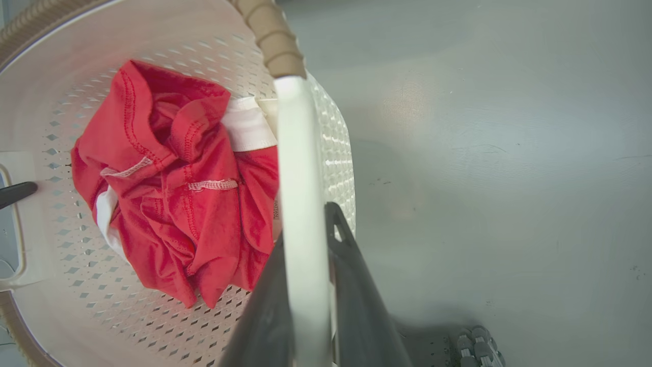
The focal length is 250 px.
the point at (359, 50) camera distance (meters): 0.391
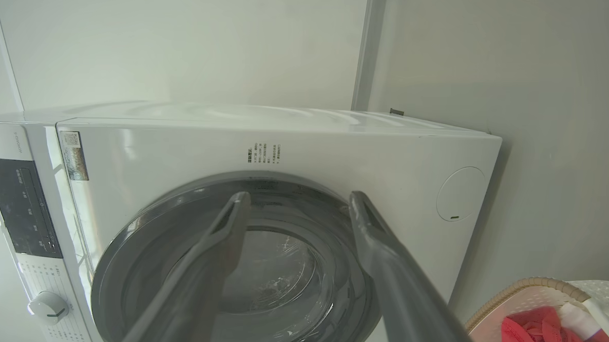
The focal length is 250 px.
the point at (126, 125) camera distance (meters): 0.247
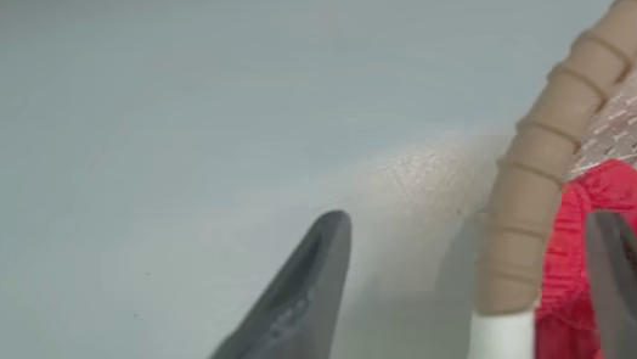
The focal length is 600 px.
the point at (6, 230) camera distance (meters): 0.245
